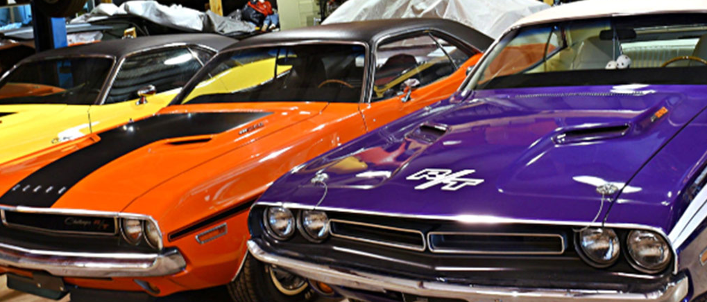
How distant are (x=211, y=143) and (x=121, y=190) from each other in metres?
0.59

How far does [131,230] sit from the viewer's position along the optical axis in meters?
3.66

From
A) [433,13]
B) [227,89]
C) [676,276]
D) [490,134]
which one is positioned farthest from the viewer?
[433,13]

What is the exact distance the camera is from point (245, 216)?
3.85 m

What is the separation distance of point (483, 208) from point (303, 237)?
778 millimetres

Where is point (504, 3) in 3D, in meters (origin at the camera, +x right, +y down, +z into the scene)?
(1.63, -1.60, 9.50)

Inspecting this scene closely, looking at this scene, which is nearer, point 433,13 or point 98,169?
point 98,169

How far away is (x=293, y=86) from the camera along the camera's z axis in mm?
4929

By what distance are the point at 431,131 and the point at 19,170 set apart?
2.13 meters

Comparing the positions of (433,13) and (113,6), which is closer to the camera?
(433,13)

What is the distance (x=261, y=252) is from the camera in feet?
10.8

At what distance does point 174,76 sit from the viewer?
6.35 metres

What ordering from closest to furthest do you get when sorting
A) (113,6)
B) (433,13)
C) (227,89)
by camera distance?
(227,89) → (433,13) → (113,6)

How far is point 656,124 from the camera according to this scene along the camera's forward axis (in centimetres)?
325

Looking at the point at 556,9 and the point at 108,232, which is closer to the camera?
the point at 108,232

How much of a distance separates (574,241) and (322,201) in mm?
906

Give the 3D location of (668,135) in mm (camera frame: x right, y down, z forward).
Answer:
(1104, -54, 3108)

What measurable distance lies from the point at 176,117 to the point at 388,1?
16.6 ft

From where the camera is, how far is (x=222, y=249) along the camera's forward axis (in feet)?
12.2

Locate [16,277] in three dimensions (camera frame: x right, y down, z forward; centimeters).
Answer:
(-159, 60, 405)

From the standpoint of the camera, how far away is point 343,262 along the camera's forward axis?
3.06m

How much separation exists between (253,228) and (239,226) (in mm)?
473

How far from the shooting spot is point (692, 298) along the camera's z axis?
2580 mm
